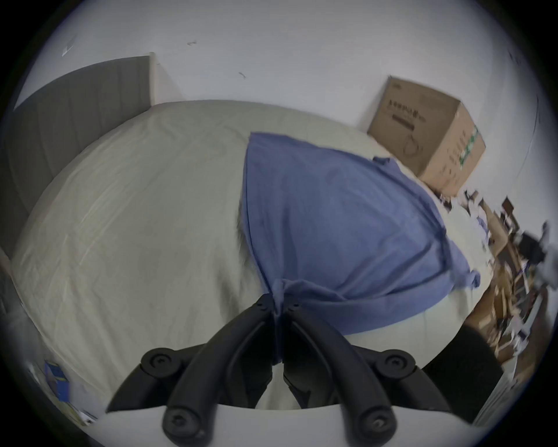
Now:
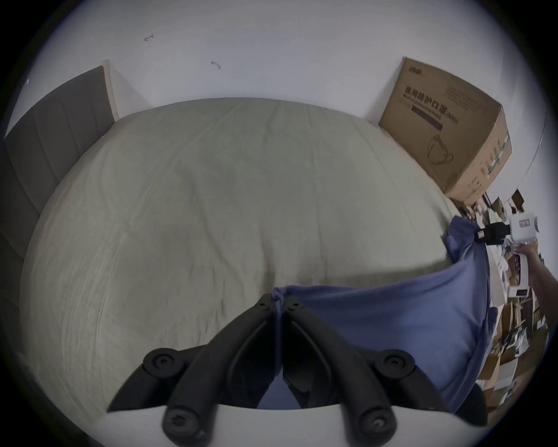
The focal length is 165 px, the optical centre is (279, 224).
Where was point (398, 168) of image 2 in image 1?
[374, 153]
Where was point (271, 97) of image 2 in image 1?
[282, 105]
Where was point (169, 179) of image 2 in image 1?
[223, 130]
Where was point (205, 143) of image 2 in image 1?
[242, 121]
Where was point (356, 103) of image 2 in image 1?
[348, 114]
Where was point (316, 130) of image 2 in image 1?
[314, 126]
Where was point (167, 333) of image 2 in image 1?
[224, 174]
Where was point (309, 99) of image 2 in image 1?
[311, 109]
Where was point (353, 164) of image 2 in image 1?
[337, 143]
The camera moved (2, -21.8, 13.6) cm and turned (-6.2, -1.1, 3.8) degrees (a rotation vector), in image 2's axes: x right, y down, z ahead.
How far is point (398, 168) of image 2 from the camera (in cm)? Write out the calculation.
Match in image 1: (374, 153)
Lens distortion: too large to triangulate
Estimated depth ~ 41.4 cm
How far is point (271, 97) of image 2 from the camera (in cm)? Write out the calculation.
Match in image 1: (282, 105)
Lens distortion: too large to triangulate
Estimated depth ~ 63.6 cm
